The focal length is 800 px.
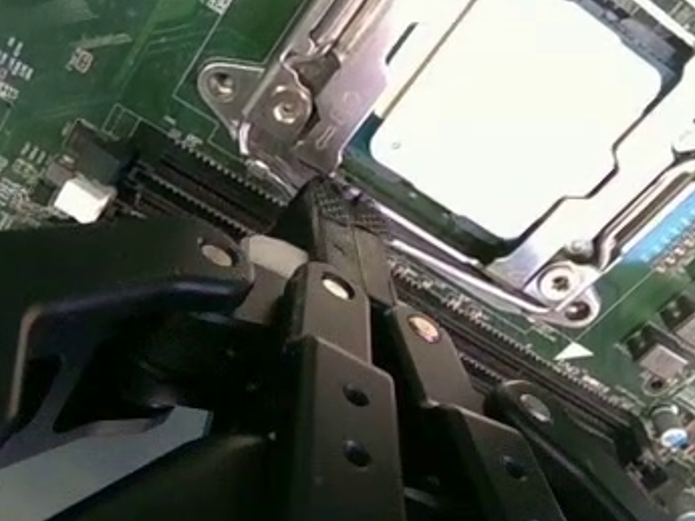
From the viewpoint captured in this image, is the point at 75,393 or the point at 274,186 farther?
the point at 274,186

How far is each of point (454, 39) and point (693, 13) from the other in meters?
0.04

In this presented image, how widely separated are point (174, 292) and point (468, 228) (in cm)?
8.5

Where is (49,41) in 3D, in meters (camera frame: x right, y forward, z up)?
(-0.057, 0.150, 0.042)

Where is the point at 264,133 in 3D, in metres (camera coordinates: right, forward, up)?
(-0.016, 0.156, 0.025)

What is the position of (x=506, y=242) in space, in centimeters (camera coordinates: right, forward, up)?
(3.3, 17.1, 0.4)

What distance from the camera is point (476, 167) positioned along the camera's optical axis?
158 mm

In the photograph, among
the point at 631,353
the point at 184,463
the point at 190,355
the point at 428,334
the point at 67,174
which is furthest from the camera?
the point at 631,353

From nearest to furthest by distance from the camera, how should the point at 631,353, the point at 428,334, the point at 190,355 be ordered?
1. the point at 190,355
2. the point at 428,334
3. the point at 631,353

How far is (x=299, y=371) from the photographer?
93 mm

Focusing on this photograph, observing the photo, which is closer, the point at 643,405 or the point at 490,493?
the point at 490,493

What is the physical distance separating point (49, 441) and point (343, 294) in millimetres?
48

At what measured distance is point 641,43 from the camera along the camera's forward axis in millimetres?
149

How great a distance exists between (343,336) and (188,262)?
0.91 inches

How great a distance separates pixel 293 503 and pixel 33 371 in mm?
37

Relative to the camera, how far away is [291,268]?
129 mm

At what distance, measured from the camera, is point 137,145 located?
0.511 feet

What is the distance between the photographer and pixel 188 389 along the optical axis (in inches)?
4.22

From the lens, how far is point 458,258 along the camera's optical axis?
0.564 ft

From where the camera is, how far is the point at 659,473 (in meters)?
0.19

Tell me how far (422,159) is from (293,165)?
0.03 m

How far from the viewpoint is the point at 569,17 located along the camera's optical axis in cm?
14.2
